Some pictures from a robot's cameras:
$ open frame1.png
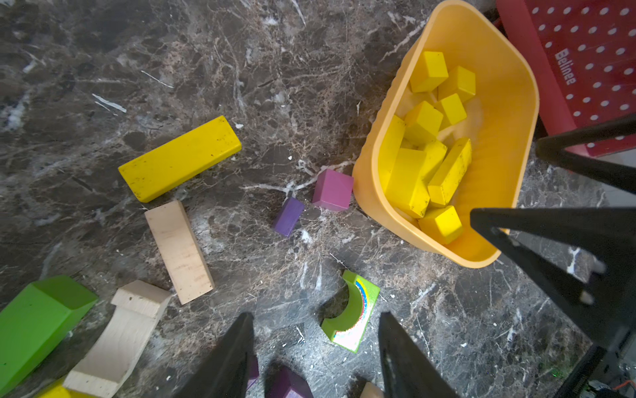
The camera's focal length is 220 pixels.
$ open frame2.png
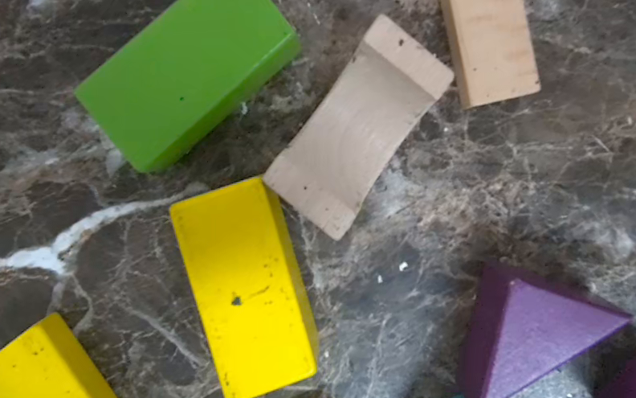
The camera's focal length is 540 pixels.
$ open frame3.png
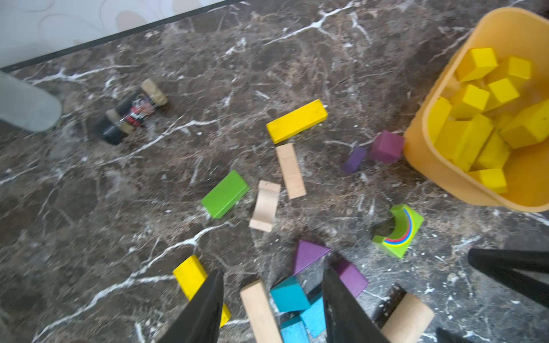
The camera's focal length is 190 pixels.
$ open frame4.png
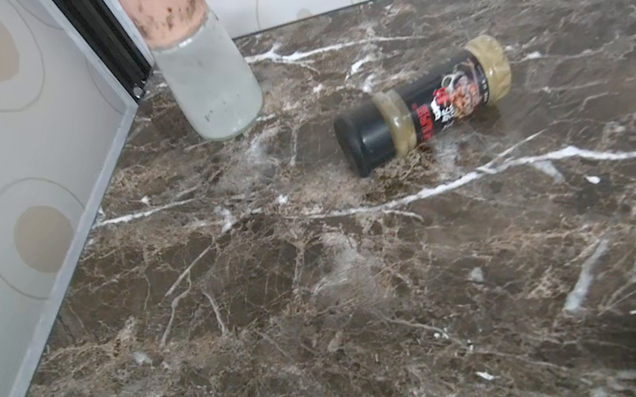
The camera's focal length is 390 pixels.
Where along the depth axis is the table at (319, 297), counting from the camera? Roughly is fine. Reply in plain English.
In this image, the depth of the table at (319, 297) is roughly 22 centimetres.

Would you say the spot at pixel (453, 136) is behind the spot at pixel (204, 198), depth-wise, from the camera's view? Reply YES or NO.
NO.

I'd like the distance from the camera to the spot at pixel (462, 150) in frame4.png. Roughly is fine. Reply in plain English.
The spot at pixel (462, 150) in frame4.png has a depth from the camera of 25 centimetres.

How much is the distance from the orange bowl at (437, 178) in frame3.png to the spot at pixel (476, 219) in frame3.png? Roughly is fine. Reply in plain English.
Straight-line distance, the orange bowl at (437, 178) in frame3.png to the spot at pixel (476, 219) in frame3.png: 9 centimetres.

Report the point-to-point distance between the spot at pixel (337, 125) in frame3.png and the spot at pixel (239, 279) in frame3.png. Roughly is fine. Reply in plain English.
The Euclidean distance from the spot at pixel (337, 125) in frame3.png to the spot at pixel (239, 279) in frame3.png measures 26 centimetres.

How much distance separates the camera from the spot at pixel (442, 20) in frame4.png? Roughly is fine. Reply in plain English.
The distance from the camera to the spot at pixel (442, 20) in frame4.png comes out to 33 centimetres.

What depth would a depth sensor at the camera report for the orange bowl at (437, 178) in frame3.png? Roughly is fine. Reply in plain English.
From the look of it, the orange bowl at (437, 178) in frame3.png is 25 centimetres from the camera.

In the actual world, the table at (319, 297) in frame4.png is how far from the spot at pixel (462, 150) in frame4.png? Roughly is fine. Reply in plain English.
The 3D distance between the table at (319, 297) in frame4.png and the spot at pixel (462, 150) in frame4.png comes to 13 centimetres.

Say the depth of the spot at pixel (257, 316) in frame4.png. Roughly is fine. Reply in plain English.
The range from the camera to the spot at pixel (257, 316) in frame4.png is 23 centimetres.

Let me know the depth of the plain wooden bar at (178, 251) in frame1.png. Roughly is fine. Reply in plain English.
Seen from the camera, the plain wooden bar at (178, 251) in frame1.png lies at a depth of 18 centimetres.

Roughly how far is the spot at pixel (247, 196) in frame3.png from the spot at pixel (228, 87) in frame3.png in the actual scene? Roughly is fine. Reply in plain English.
The segment joining the spot at pixel (247, 196) in frame3.png and the spot at pixel (228, 87) in frame3.png has a length of 18 centimetres.

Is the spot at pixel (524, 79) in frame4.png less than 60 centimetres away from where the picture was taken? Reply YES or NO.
YES.

